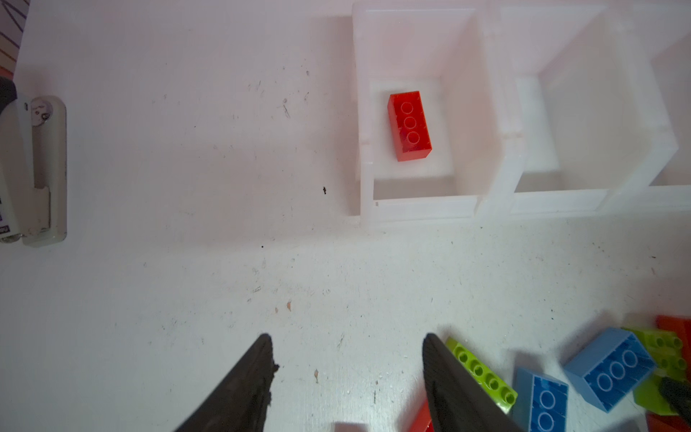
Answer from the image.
Which way should a virtual pan shift the view, left or right, so that the lime green lego at pixel (497, 389) drifts toward the edge?

Left

A lid slides in horizontally and hides the blue brick at pixel (613, 363) only after hiding the red lego at pixel (406, 114). From which side of the image does it enter: left or right?

Left

From the camera's view, the lime green lego at pixel (497, 389) is not on which side of the blue brick at pixel (613, 363): left or right?

Right

